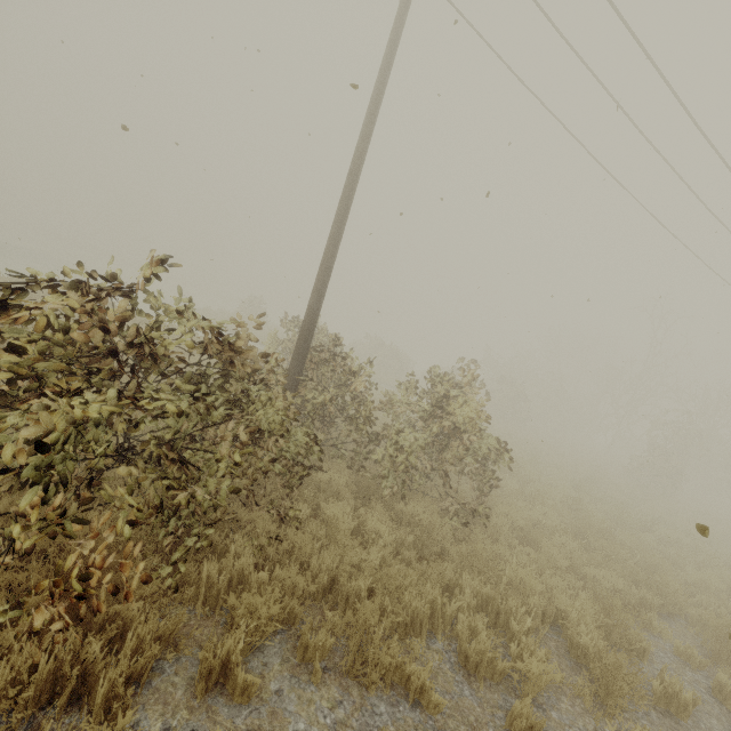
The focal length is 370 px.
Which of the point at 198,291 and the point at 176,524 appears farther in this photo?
the point at 198,291

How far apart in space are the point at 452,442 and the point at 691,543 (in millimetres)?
10054

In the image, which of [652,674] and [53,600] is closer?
[53,600]

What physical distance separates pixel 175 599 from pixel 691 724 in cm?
595

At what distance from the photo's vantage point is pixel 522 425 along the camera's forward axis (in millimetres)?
28906

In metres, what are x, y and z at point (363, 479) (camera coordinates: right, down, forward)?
(-0.03, 2.09, 6.73)

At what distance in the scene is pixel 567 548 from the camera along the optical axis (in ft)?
24.0

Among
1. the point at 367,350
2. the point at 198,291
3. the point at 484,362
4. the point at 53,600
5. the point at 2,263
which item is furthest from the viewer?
the point at 198,291

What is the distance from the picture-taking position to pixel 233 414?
4363 millimetres

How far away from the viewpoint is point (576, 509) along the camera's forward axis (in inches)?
427

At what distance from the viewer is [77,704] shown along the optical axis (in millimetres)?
2404

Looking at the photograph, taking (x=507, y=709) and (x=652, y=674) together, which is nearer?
(x=507, y=709)

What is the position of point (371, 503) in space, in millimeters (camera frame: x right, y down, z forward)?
(104, 2277, 6047)

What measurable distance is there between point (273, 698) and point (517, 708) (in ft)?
7.34

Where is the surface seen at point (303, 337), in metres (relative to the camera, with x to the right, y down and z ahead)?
(-1.16, -0.52, 6.83)

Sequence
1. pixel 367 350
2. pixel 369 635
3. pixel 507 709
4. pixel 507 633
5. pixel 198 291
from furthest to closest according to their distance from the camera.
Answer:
1. pixel 198 291
2. pixel 367 350
3. pixel 507 633
4. pixel 507 709
5. pixel 369 635

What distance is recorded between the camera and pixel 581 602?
17.6 ft

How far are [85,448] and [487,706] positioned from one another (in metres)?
4.23

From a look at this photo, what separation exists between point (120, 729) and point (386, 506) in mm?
4876

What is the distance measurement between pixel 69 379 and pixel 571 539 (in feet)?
28.7

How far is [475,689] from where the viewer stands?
11.9ft

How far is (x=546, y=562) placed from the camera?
6.39m
